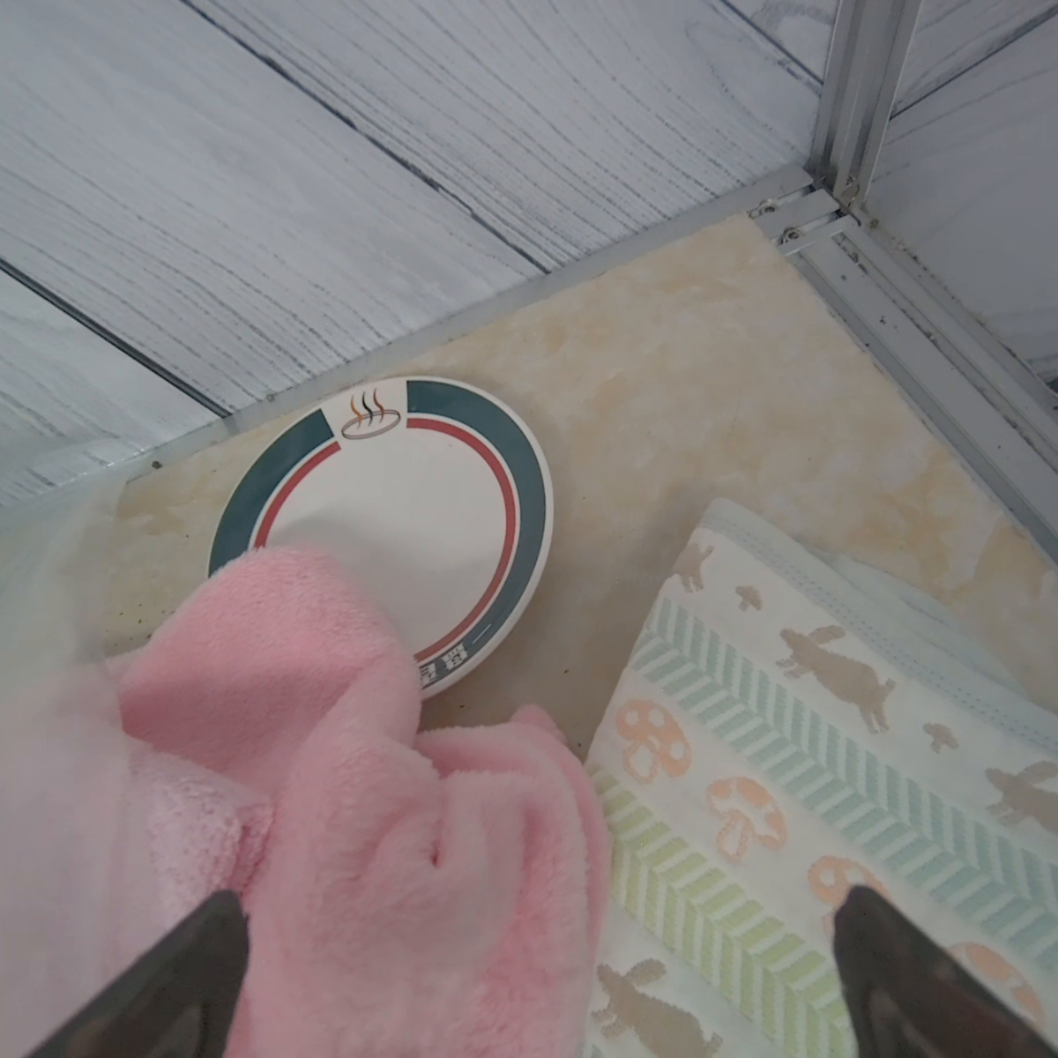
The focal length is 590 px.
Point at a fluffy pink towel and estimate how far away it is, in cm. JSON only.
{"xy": [415, 868], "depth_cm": 15.6}
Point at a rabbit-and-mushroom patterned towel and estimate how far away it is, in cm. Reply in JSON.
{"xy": [821, 751], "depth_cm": 20.4}
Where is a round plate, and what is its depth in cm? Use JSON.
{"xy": [404, 479], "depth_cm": 30.6}
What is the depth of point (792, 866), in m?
0.19
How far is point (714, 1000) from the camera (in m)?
0.18
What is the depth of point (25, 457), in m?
0.36
